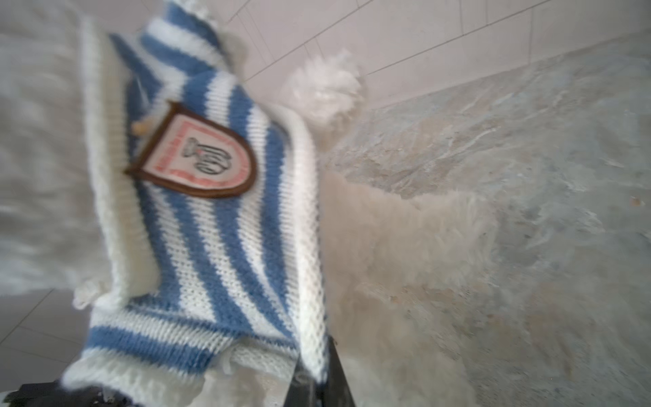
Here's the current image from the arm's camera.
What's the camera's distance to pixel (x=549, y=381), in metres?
Maybe 0.178 metres.
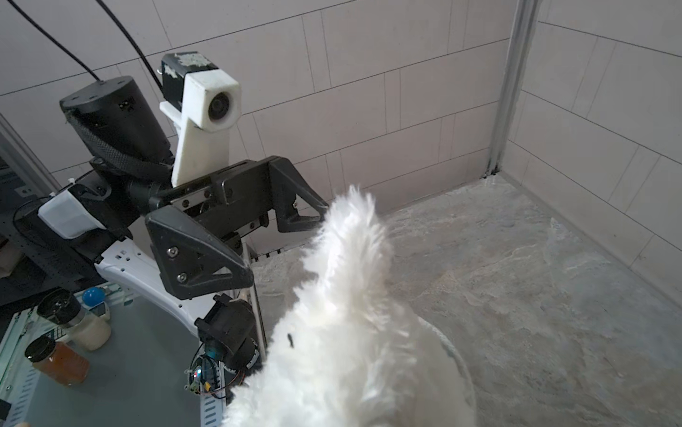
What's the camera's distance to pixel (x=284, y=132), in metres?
Maybe 0.730 metres.
